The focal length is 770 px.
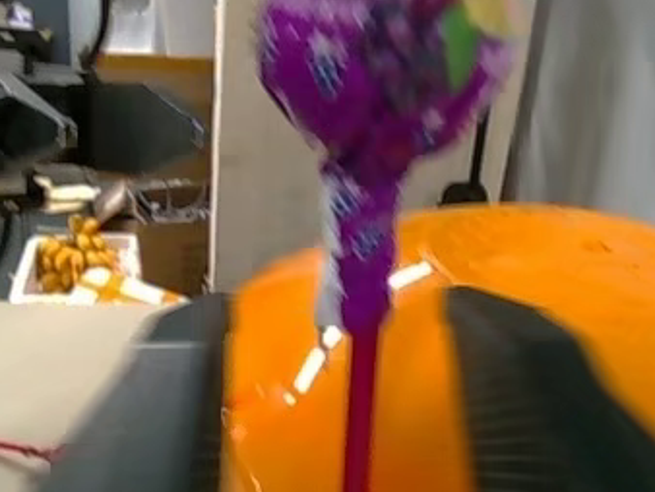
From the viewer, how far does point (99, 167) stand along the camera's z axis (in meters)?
0.251

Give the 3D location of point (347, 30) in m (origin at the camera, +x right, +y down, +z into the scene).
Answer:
(0.002, -0.025, 0.089)

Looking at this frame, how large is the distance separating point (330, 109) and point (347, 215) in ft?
0.042

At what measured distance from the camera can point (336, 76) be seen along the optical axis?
0.090 metres

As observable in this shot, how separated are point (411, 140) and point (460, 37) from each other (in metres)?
0.013

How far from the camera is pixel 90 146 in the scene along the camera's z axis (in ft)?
0.822

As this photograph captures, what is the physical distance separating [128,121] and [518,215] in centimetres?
12.4

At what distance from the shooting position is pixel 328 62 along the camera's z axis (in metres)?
0.090

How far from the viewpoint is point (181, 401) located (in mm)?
72

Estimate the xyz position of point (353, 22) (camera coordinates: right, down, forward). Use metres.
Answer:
(0.003, -0.025, 0.088)

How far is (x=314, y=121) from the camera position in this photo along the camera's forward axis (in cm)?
9.0

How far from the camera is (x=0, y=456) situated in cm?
41.1

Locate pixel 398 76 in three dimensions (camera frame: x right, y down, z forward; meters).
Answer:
(0.008, -0.020, 0.090)

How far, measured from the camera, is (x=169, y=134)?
9.12 inches

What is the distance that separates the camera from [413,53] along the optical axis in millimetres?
90
